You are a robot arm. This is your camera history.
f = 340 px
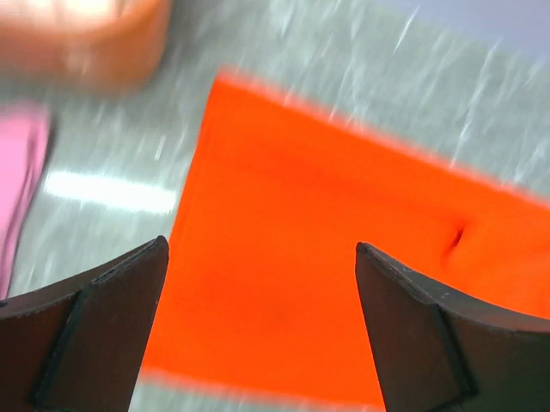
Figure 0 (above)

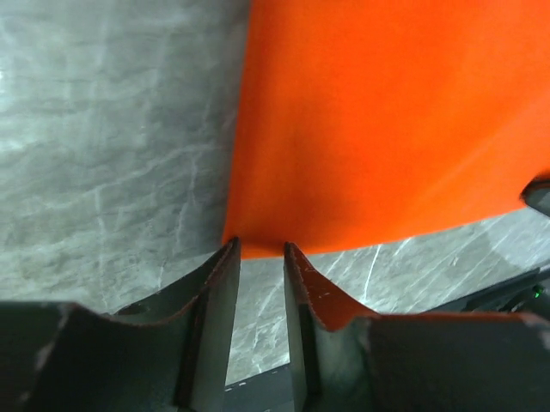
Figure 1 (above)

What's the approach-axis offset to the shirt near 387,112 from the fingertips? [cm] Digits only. 3.6
